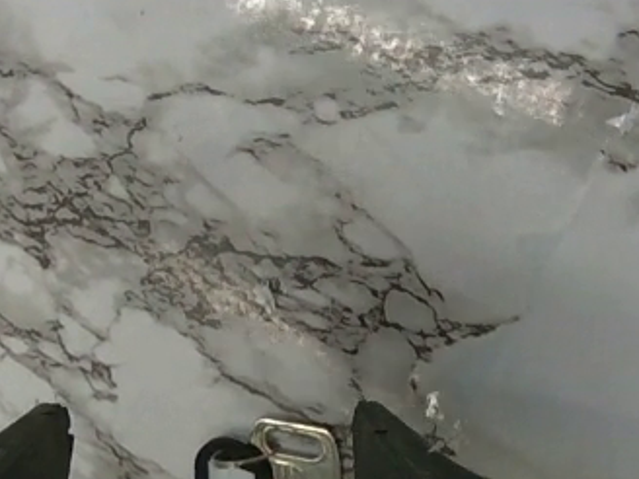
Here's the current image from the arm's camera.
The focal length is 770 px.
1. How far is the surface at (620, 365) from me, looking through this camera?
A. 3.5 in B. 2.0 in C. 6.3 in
C
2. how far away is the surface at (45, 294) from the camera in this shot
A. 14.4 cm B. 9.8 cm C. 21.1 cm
C
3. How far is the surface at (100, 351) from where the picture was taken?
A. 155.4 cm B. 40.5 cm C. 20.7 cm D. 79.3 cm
C
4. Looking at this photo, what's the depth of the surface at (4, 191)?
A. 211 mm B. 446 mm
A
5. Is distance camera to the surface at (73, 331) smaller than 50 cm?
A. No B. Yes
B
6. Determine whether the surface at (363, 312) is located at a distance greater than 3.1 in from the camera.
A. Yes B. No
A
